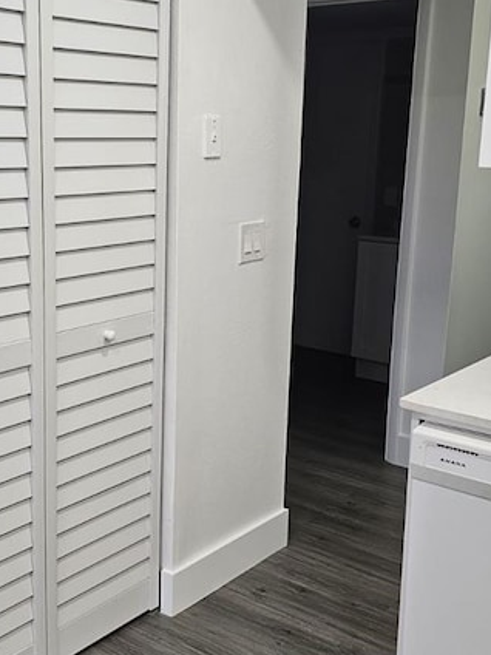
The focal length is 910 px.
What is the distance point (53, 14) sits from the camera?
211cm

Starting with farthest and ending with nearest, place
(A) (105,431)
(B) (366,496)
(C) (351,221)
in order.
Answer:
(C) (351,221), (B) (366,496), (A) (105,431)

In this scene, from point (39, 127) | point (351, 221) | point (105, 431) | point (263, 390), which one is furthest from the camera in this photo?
point (351, 221)

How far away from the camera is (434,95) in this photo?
3699mm

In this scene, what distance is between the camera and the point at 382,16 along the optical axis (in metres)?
4.92

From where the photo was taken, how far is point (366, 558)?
10.5 feet

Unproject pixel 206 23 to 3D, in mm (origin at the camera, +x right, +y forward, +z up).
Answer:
(-111, 2517, 843)

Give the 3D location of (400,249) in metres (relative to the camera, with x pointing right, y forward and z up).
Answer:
(0.66, 3.88, 0.33)

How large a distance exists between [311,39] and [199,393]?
3.64 meters

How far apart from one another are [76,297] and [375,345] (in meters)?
3.35

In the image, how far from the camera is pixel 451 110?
12.0 feet

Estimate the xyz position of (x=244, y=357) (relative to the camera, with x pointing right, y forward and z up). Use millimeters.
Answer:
(-4, 2921, -97)

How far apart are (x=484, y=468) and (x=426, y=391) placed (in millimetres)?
244

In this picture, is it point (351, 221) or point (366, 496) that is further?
point (351, 221)

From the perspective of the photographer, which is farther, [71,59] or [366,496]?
[366,496]

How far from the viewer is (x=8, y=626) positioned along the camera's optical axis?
90.5 inches

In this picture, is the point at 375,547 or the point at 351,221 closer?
the point at 375,547

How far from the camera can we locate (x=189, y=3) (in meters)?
2.46

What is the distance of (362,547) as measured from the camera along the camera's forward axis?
3.29m

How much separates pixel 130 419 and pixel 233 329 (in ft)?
1.55

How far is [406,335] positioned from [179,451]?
1.53 m

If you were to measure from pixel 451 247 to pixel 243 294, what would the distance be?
123cm

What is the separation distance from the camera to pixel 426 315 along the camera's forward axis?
385 centimetres
